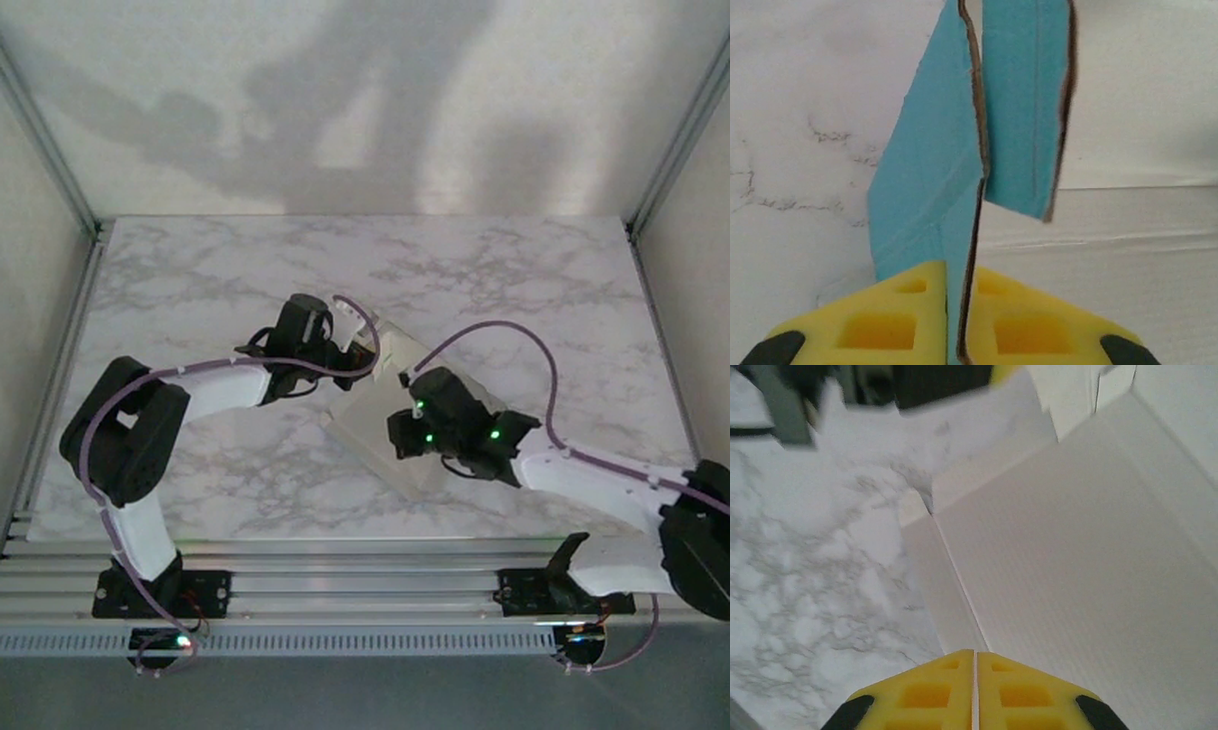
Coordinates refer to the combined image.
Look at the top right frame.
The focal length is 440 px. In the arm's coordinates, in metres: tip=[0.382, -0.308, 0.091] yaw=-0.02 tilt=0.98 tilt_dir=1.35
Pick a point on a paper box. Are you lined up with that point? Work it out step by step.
Paper box: pixel (1173, 75)
Going straight down, the gripper lands at: (952, 289)
Offset right in the picture ≈ 0.077 m
Offset up in the picture ≈ 0.073 m
Picture right, in the arm's axes = (cos(yaw), sin(yaw)) = (cos(-0.02), sin(-0.02)) = (1.000, -0.020)
Picture up, in the arm's axes = (-sin(yaw), cos(yaw)) = (0.020, 1.000)
Move = offset right × picture right + offset up × picture up = 0.077 × (1.000, -0.020) + 0.073 × (0.020, 1.000) = (0.078, 0.071) m
New position = tip + move = (0.382, -0.308) + (0.078, 0.071) = (0.460, -0.237) m
Distance to move = √(0.078² + 0.071²) = 0.105 m
Lined up (within 0.02 m)? 0.105 ≥ 0.02, so no
